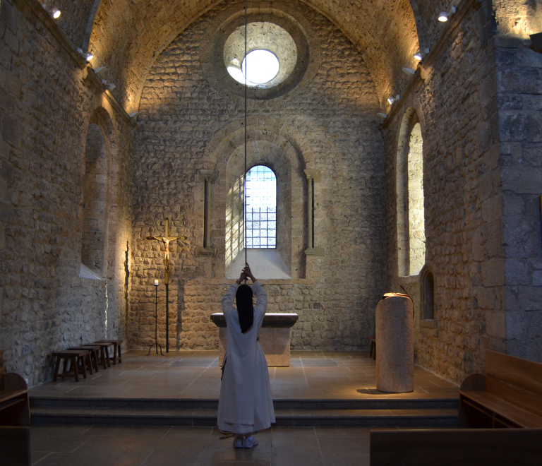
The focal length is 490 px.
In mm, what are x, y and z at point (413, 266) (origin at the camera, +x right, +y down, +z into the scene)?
(2912, 683, 10008)

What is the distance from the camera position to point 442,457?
111 inches

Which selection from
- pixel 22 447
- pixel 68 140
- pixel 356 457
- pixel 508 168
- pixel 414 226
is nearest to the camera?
pixel 22 447

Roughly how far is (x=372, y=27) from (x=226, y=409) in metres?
9.08

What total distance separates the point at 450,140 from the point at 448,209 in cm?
104

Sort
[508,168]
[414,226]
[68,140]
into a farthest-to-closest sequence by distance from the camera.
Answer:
[414,226] → [68,140] → [508,168]

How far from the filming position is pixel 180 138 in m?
11.5

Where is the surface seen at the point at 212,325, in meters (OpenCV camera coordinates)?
(-1.32, 2.07, 10.96)

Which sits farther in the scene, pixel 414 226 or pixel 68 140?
pixel 414 226

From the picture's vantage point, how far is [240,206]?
12055mm

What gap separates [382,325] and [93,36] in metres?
7.12

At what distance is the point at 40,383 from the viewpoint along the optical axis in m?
6.91

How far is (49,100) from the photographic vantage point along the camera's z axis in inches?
291

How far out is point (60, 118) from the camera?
7766mm

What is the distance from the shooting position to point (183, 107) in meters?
11.6

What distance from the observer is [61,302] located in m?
7.74

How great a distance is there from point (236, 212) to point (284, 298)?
8.00 ft

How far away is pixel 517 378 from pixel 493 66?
369cm

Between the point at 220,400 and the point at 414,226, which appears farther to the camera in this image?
the point at 414,226

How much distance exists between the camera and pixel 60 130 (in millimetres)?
7777

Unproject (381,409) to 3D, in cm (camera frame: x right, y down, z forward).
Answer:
(128, 205, 571)

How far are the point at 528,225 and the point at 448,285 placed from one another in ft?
6.23

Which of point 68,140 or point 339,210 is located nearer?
point 68,140
